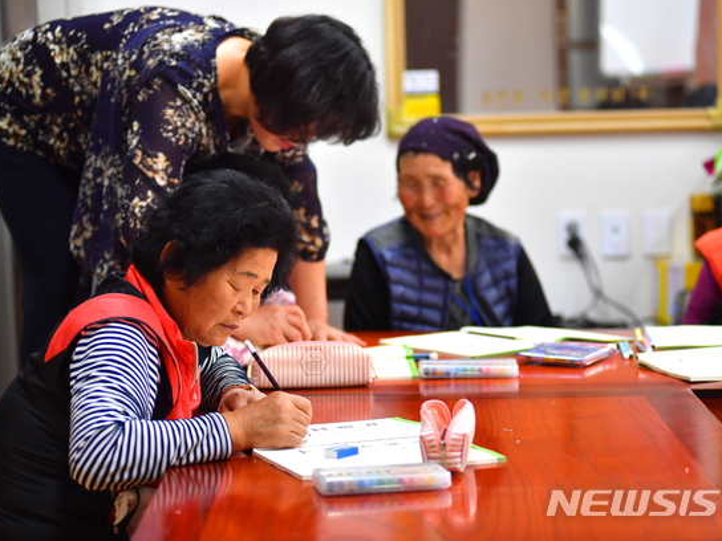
What's the camera depth reading for the dark trousers @ (36,232)?
[1] 2.84 m
[2] 1.89 m
[1] 2.84 m

Tell me how long the open notebook @ (368,442) is, end to end.
[1] 0.16 m
[2] 0.24 m
[3] 0.37 m
[3] 0.37 m

For this image, determine the depth of the open notebook @ (368,442).
[1] 0.79 m
[2] 1.26 m
[3] 3.18 m
[4] 2.00 m
[4] 2.00 m

What is the distance between the floral patterned blouse @ (126,118) and the dark trousers @ (36,232), measured point to point?
[1] 0.41 m
[2] 1.81 m
[3] 3.82 m
[4] 0.86 m
[1] 0.41 m

